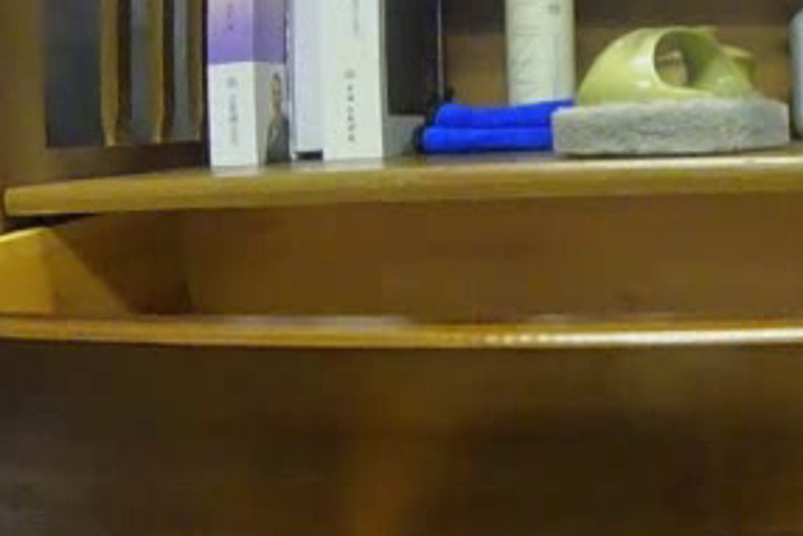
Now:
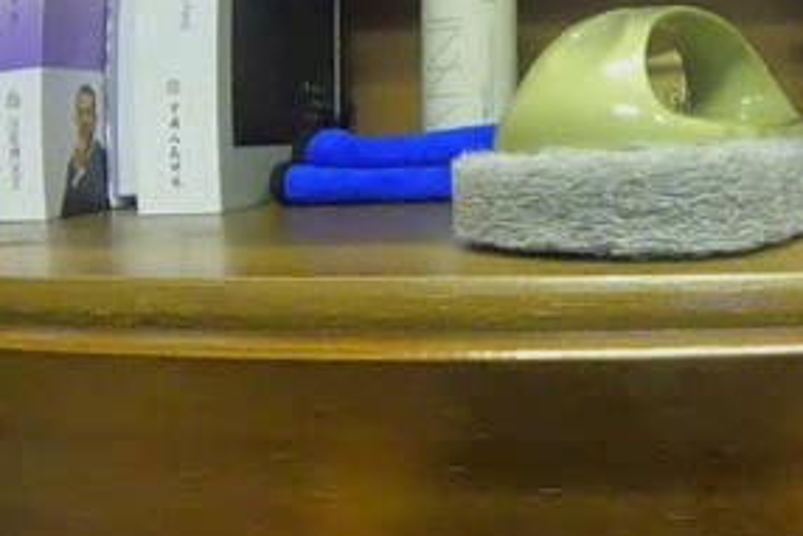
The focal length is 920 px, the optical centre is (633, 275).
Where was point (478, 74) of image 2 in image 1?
[548, 67]
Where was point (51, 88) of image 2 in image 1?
[259, 75]
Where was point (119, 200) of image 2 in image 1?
[300, 154]
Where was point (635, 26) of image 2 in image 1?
[649, 38]
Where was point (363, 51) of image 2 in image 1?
[458, 48]
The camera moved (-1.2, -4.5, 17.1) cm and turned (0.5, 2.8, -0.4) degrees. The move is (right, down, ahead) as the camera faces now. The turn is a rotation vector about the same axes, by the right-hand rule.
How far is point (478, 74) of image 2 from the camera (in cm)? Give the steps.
Same point in image 1: (548, 67)
Lens distortion: too large to triangulate
Estimated depth ≈ 38.5 cm
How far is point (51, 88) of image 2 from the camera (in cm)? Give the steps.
Same point in image 1: (259, 75)
Lens distortion: too large to triangulate
Estimated depth ≈ 28.8 cm
